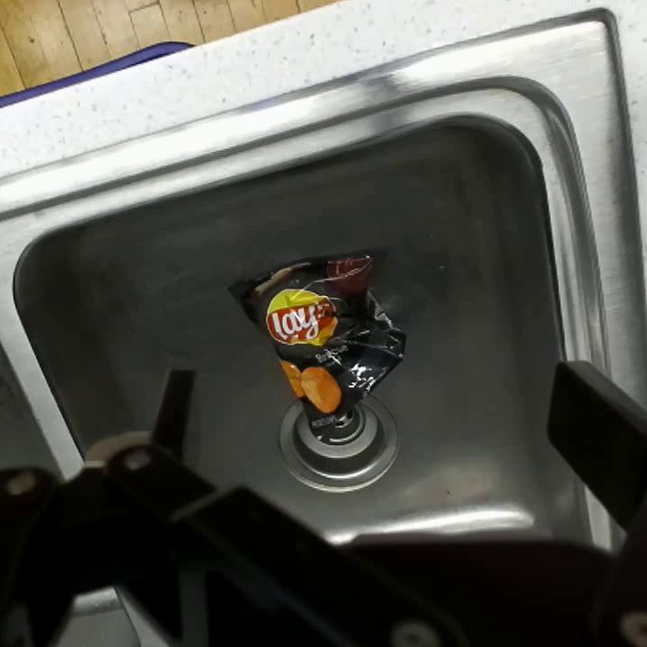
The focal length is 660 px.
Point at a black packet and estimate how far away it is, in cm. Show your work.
Position in the image: (340, 336)
Opposite edges: (294, 263), (371, 391)
Span in the image = √((371 − 294)² + (391 − 263)²) = 149 px
True span ≈ 12.5 cm
Distance = focal length × true span ÷ span in the image = 660 × 12.5 ÷ 149 = 55.4 cm
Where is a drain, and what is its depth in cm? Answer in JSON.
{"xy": [344, 469], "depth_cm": 65.2}
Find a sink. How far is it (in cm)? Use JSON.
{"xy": [461, 315], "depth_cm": 56.7}
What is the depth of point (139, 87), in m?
0.393
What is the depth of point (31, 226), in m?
0.434
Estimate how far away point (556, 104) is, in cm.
37.7
